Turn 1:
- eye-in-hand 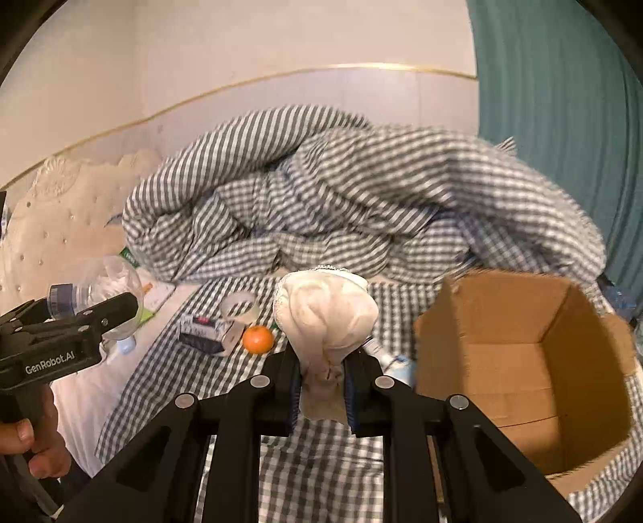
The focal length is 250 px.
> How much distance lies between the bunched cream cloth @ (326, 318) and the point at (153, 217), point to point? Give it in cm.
The actual distance between the bunched cream cloth @ (326, 318) and the point at (153, 217) is close to 54.6 centimeters.
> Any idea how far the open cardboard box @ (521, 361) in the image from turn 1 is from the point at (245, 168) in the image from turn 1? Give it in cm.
The vector from the open cardboard box @ (521, 361) in the image from turn 1 to the point at (245, 168) in the image from turn 1 has a length of 67.0 centimeters.
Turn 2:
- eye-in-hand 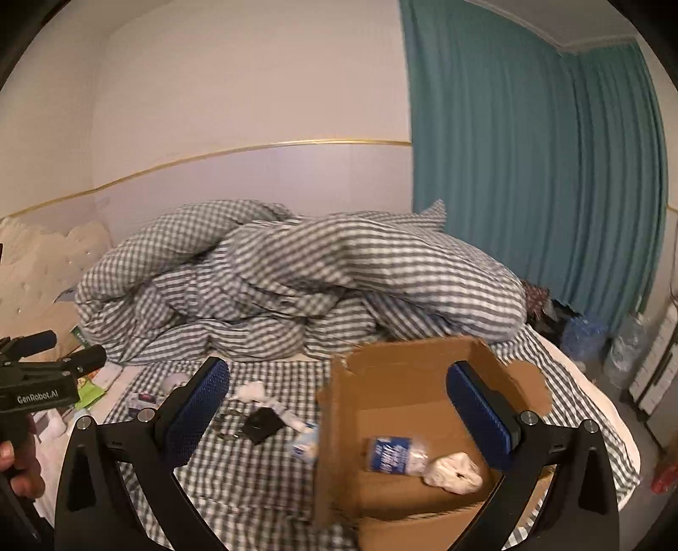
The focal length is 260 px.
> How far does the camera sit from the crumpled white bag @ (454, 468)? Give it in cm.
Looking through the camera, the crumpled white bag @ (454, 468) is about 28.4 centimeters away.
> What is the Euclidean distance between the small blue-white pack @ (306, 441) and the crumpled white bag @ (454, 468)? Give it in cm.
Measured in 3D, the distance from the small blue-white pack @ (306, 441) to the crumpled white bag @ (454, 468) is 24.1 centimeters.
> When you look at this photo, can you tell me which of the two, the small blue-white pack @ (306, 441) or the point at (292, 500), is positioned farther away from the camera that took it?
Of the small blue-white pack @ (306, 441) and the point at (292, 500), the one farther from the camera is the small blue-white pack @ (306, 441).
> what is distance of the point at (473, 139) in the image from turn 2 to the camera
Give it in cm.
The camera depth at the point at (473, 139) in the image from turn 2 is 128.2 centimeters.
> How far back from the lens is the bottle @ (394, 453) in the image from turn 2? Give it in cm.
Along the camera's viewing axis, the bottle @ (394, 453) in the image from turn 2 is 30.5 centimeters out.
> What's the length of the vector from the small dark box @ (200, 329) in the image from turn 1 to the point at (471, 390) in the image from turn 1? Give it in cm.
The real-world distance between the small dark box @ (200, 329) in the image from turn 1 and the point at (471, 390) in the image from turn 1 is approximately 46.8 centimeters.
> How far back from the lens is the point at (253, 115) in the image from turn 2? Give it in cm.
The depth of the point at (253, 115) in the image from turn 2 is 111.1 centimeters.
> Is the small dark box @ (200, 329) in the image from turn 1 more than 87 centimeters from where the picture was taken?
no
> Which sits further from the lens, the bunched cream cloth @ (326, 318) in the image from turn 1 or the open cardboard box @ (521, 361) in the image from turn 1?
Comparing the open cardboard box @ (521, 361) in the image from turn 1 with the bunched cream cloth @ (326, 318) in the image from turn 1, the object at greater depth is the open cardboard box.
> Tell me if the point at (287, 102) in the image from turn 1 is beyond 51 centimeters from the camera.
yes
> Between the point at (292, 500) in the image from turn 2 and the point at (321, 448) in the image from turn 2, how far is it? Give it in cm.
The Euclidean distance from the point at (321, 448) in the image from turn 2 to the point at (292, 500) in the image from turn 2 measures 10.8 centimeters.
